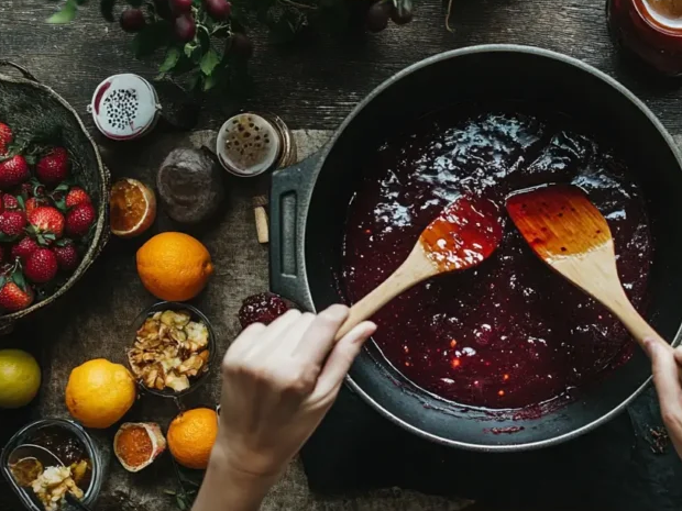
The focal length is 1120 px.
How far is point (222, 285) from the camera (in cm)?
102.5
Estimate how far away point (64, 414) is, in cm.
102.8
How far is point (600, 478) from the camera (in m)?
0.994
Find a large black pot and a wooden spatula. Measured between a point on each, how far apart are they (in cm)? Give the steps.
Large black pot: at (463, 86), depth ≈ 99.6 cm
Wooden spatula: at (437, 253), depth ≈ 93.7 cm
Offset in the image plane ≈ 15.0 cm
Depth offset = 99.6 − 93.7 = 5.9 cm
Distance = √(offset in the image plane² + depth offset²) = √(15.0² + 5.9²) = 16.1 cm
